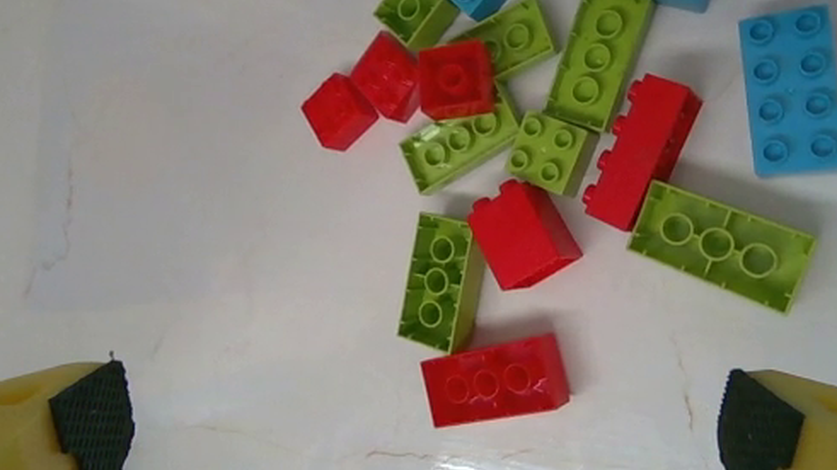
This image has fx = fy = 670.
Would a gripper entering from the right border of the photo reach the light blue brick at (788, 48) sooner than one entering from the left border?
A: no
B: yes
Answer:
B
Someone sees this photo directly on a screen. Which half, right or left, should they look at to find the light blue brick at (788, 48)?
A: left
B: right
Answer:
B
